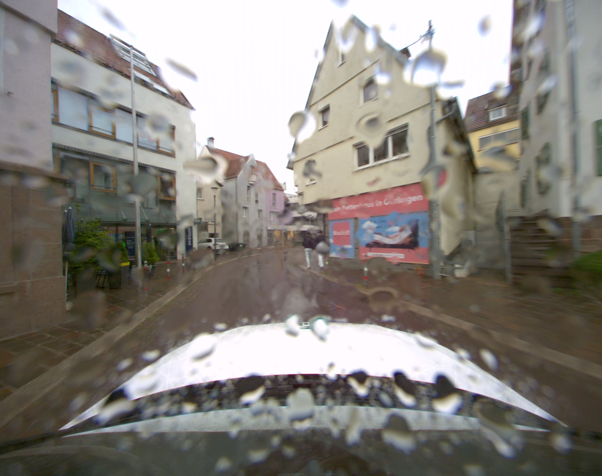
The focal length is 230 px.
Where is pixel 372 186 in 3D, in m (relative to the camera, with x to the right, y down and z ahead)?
(2.76, -2.04, 9.27)

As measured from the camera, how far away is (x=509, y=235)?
6.93 meters

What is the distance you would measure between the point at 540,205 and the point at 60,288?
12959 mm

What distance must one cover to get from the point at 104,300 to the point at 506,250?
1101cm

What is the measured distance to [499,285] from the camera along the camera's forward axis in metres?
5.77

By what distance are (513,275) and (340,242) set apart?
6.25 m

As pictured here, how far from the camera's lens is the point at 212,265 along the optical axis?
12.7 metres

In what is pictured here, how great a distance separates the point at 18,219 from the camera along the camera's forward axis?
3.58m

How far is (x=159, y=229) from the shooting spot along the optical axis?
58.7ft

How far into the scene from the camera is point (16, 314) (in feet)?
11.5

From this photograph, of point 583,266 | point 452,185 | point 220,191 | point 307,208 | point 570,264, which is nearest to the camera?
point 583,266

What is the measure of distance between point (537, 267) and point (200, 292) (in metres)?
8.89

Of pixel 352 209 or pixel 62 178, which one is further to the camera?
pixel 352 209

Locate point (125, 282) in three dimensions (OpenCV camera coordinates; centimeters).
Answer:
(-541, 137, 678)

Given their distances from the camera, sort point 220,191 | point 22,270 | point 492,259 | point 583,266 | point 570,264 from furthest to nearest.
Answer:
point 220,191, point 492,259, point 570,264, point 583,266, point 22,270

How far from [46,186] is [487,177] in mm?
21016

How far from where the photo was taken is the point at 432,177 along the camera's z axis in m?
7.05

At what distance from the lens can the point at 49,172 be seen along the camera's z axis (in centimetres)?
387

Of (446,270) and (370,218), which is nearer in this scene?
(446,270)

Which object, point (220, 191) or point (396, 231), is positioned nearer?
point (396, 231)

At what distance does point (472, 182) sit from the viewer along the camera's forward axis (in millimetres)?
15414

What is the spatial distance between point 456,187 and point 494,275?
367cm

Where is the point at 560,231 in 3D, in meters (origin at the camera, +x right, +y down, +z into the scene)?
(6.54, -0.14, 5.77)
